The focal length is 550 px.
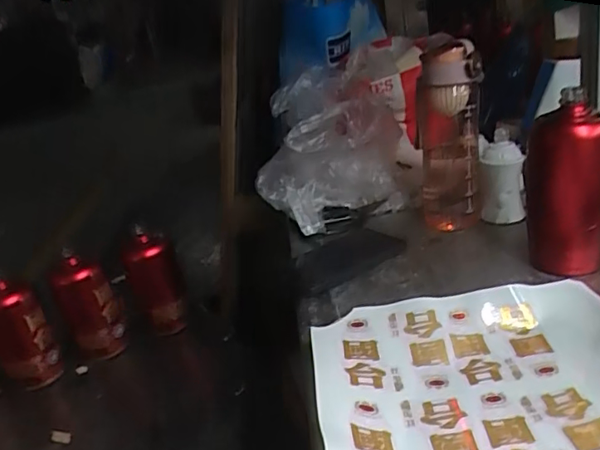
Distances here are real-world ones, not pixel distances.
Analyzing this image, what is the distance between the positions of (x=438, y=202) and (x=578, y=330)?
13.55 inches

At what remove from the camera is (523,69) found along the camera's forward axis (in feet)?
3.309

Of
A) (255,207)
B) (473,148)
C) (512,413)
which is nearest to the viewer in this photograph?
(512,413)

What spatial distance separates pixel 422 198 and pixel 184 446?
44.9 cm

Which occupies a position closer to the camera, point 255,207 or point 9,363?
point 9,363

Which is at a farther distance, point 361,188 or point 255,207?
point 255,207

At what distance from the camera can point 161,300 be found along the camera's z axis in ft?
2.989

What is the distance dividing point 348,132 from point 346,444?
1.740ft

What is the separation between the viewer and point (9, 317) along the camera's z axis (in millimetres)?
819

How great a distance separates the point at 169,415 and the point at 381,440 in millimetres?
459

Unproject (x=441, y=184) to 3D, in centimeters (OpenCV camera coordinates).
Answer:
(19.7, -5.6, 74.3)

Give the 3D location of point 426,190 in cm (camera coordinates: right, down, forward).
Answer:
(17.9, -4.9, 75.8)

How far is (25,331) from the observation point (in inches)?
32.77

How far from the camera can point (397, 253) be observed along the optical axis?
66.7cm

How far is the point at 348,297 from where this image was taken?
598 millimetres

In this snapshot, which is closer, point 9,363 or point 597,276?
point 597,276

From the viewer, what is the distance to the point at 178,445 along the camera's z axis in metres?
0.667

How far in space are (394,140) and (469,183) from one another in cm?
22.5

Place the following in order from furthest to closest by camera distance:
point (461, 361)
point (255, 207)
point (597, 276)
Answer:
point (255, 207) > point (597, 276) > point (461, 361)

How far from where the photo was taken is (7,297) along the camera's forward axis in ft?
2.698

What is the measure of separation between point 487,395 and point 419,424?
0.062 metres

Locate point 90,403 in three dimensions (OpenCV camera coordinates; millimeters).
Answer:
(-305, 262, 822)

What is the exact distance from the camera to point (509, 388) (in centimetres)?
42.0
